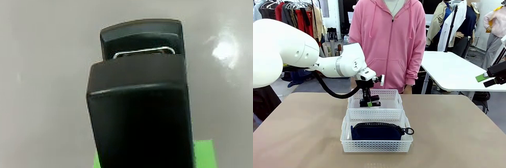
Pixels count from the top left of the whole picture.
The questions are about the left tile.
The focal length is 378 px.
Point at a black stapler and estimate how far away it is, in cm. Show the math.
Position in the image: (142, 161)
Edge pixels: (100, 164), (193, 155)
Size in the image = √((193 − 100)² + (164 − 155)²) = 93 px
Actual size ≈ 2.6 cm
Depth = focal length × actual size / size in the image = 378 × 2.6 / 93 = 10.6 cm
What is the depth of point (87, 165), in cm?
19.4
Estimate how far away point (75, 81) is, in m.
0.19
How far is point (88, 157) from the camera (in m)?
0.19
